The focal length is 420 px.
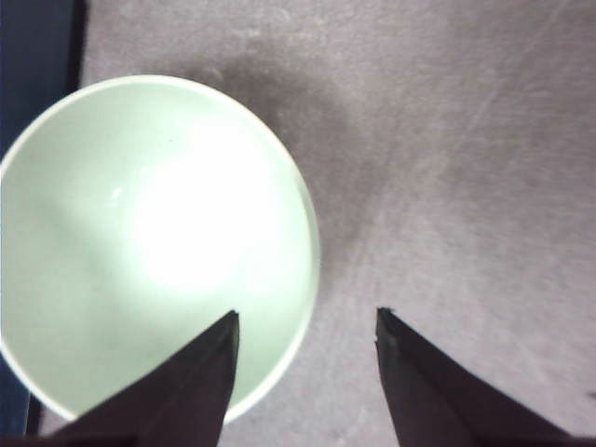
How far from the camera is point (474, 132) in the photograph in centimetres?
19.7

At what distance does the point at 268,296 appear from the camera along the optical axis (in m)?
0.190

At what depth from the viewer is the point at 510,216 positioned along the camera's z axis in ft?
0.638

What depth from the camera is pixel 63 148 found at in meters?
0.184

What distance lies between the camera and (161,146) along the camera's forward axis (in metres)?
0.210

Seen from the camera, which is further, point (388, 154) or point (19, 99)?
point (19, 99)

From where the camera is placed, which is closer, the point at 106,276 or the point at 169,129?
the point at 169,129

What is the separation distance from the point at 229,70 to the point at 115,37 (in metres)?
0.064

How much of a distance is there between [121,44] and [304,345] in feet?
0.592

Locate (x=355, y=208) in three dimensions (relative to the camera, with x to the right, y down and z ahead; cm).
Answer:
(2.4, -0.7, 20.3)

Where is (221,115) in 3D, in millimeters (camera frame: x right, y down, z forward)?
(-35, -44, 175)

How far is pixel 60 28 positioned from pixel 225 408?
212 mm

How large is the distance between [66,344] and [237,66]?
15.4 centimetres

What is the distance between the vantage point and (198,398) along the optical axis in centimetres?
8.8

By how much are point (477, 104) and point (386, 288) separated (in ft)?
0.315

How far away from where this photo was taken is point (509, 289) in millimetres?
194

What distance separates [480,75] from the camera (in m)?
0.198

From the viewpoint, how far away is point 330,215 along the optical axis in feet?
0.672

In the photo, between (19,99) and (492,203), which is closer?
(492,203)

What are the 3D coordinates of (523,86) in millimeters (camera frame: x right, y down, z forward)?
(100, -63, 195)

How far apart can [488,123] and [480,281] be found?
0.242 ft
